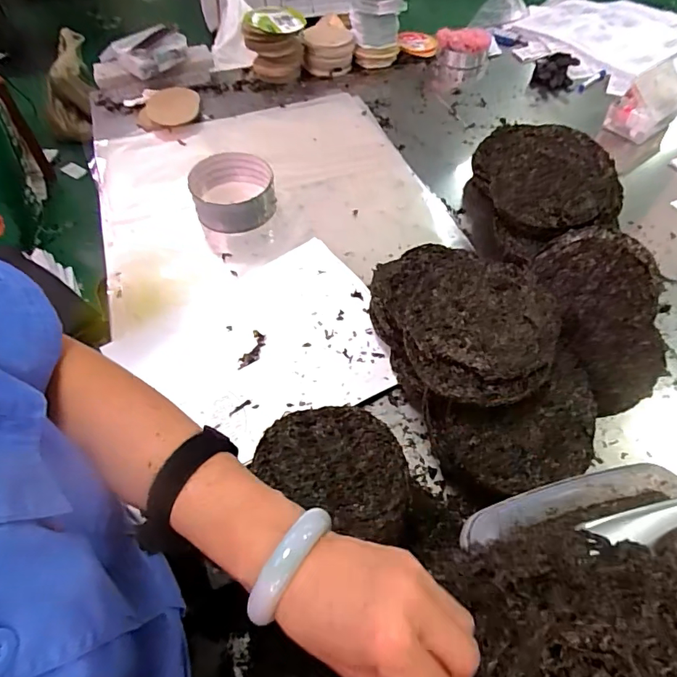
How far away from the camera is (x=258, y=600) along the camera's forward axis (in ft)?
0.882

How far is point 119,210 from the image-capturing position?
1114 millimetres

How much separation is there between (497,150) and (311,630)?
3.565ft

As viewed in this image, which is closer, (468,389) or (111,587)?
(111,587)

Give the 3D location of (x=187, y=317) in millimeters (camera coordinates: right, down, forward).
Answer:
(-299, -41, 941)

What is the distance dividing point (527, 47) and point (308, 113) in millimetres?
845

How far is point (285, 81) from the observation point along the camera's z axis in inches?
57.14

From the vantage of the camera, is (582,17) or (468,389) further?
(582,17)

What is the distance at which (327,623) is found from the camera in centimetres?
24.1

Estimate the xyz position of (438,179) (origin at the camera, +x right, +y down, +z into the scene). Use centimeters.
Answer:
(26.7, -42.3, 126.7)

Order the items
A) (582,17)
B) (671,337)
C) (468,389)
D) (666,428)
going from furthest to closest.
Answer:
1. (582,17)
2. (671,337)
3. (666,428)
4. (468,389)

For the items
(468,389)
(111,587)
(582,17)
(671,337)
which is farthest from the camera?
(582,17)

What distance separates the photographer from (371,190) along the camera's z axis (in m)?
1.136

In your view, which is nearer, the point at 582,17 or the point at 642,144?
the point at 642,144

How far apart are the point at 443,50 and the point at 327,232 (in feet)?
3.073

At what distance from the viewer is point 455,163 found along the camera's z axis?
4.180 ft

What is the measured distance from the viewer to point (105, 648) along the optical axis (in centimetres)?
24.4

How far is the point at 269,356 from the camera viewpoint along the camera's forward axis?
0.866m

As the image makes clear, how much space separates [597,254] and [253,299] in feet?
2.047

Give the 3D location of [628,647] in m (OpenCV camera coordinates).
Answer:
(0.155, 0.165, 0.255)

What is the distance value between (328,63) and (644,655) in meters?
1.603

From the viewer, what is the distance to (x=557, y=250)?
800mm

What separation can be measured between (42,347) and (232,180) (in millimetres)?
893
